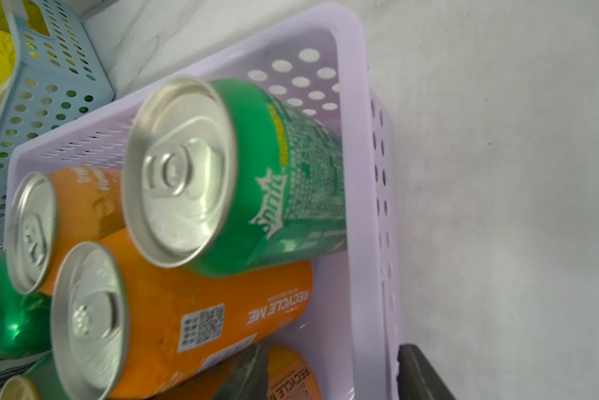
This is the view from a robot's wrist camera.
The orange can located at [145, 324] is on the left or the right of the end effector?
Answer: Left
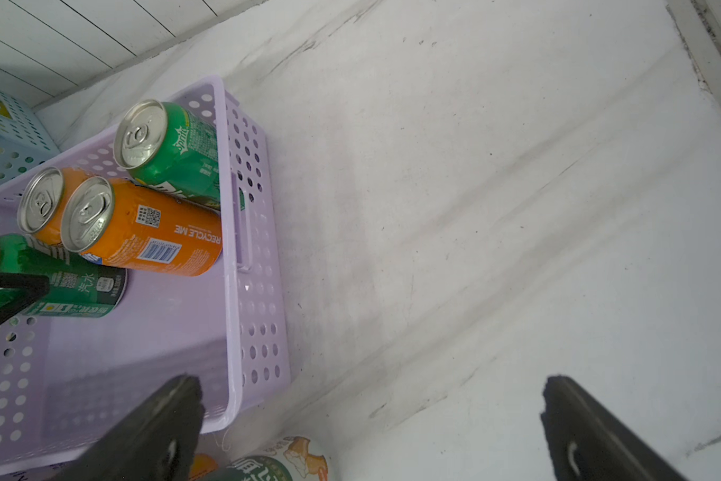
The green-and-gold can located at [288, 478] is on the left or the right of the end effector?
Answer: Left
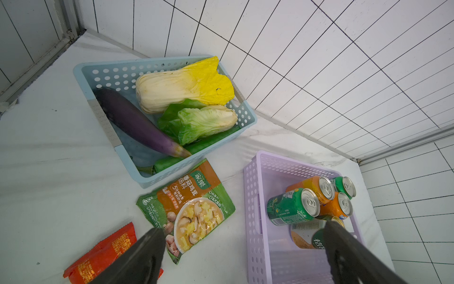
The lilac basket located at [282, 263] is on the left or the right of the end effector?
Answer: Right
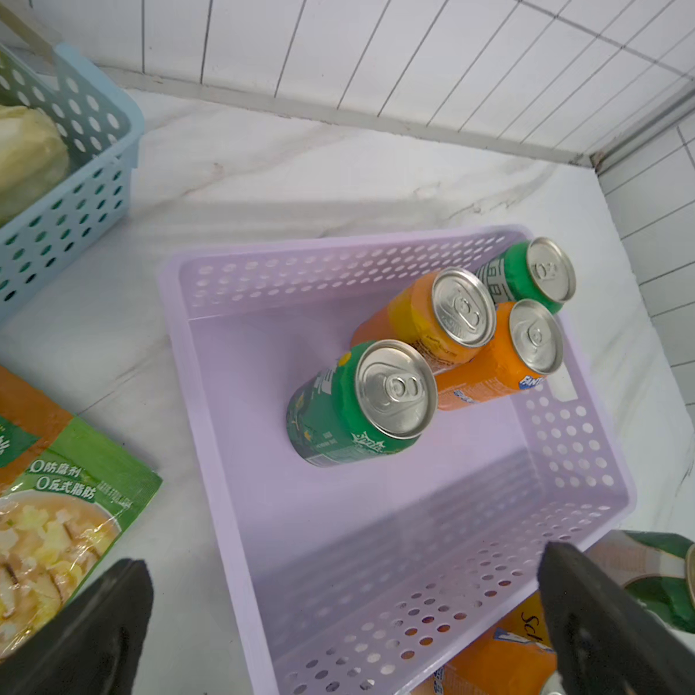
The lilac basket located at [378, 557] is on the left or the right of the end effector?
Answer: Right
